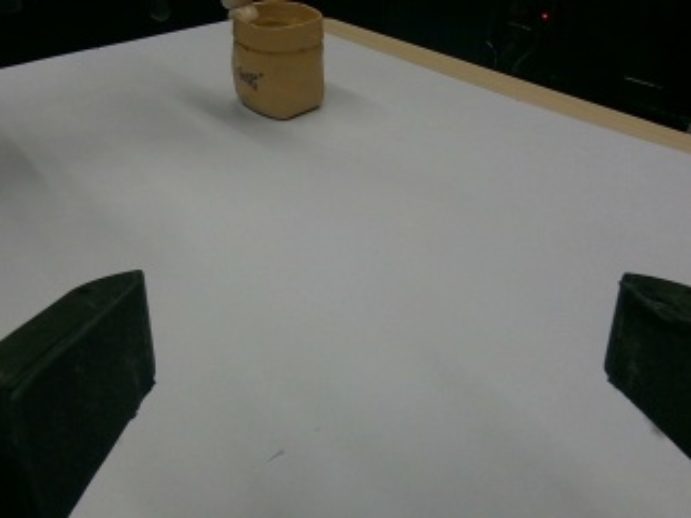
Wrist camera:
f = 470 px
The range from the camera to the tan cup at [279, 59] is 0.37m.
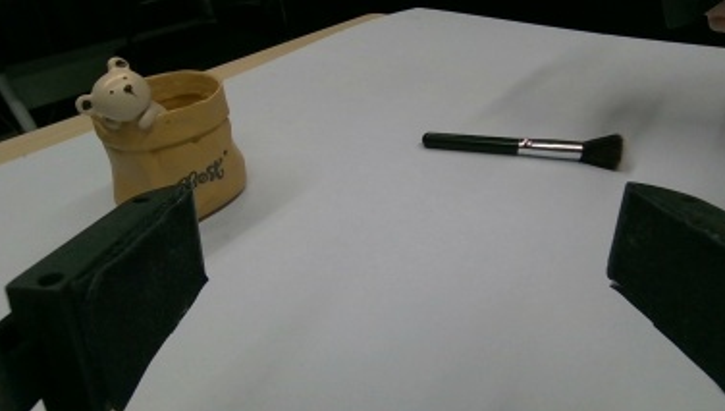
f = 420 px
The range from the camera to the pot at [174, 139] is 0.24m.
